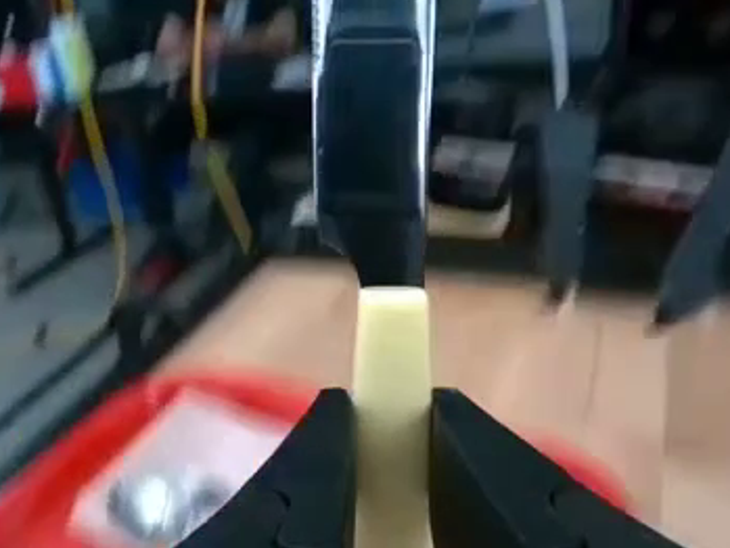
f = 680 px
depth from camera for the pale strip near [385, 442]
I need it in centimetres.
9.4 cm.

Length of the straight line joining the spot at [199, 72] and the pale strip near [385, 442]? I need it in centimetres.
195.5 cm.

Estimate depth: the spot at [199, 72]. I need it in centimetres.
189.6 cm.

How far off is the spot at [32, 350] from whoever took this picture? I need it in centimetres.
211.4 cm.

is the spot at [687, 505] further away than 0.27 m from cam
Yep.

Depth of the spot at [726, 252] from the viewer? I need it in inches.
9.4 in.

